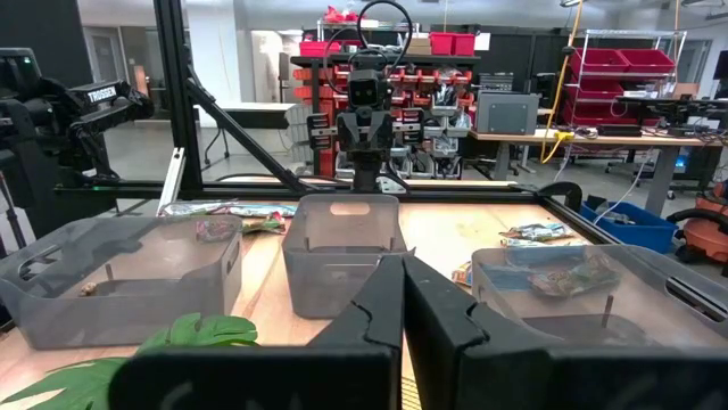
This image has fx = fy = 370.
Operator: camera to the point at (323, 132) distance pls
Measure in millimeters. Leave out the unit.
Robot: 603
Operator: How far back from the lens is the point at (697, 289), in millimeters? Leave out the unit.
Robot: 325
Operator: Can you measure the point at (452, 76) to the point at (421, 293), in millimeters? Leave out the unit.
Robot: 2338
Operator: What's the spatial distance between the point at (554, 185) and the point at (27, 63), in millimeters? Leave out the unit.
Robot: 1025
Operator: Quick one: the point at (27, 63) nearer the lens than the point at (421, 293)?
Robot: no
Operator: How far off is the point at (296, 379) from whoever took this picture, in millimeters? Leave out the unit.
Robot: 35
